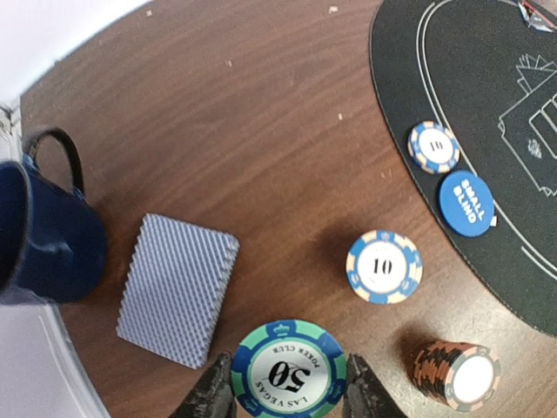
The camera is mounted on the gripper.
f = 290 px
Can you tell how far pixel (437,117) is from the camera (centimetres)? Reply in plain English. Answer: Pixel (437,117) is at a depth of 20.6 cm.
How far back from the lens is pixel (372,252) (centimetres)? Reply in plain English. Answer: The image puts pixel (372,252) at a depth of 15.5 cm.
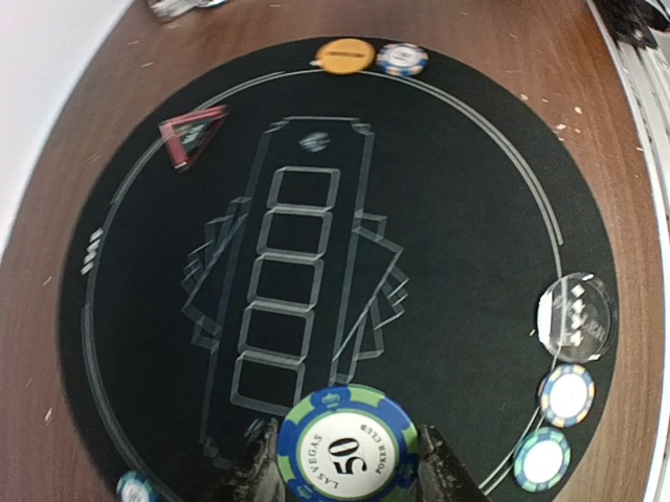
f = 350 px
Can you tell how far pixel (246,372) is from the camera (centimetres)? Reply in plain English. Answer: Pixel (246,372) is at a depth of 22.6 cm.
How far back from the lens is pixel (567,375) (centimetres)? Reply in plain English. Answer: The image puts pixel (567,375) at a depth of 18.9 cm.
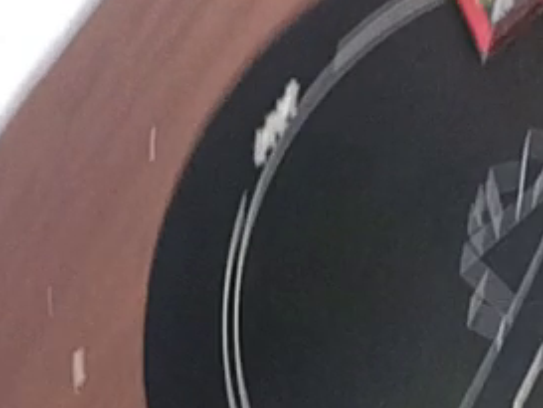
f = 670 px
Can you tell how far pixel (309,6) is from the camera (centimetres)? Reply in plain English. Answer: Pixel (309,6) is at a depth of 40.2 cm.
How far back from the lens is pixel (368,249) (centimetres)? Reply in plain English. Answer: The image puts pixel (368,249) at a depth of 32.0 cm.
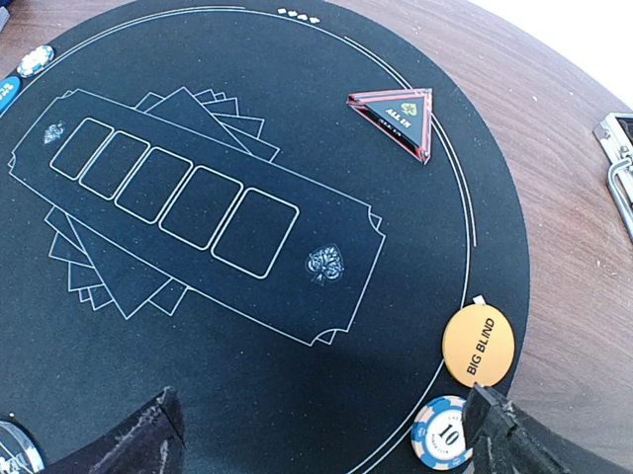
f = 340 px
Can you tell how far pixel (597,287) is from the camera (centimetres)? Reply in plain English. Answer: Pixel (597,287) is at a depth of 20.0 cm.
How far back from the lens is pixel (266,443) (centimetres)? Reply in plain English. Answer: The image puts pixel (266,443) at a depth of 14.0 cm.
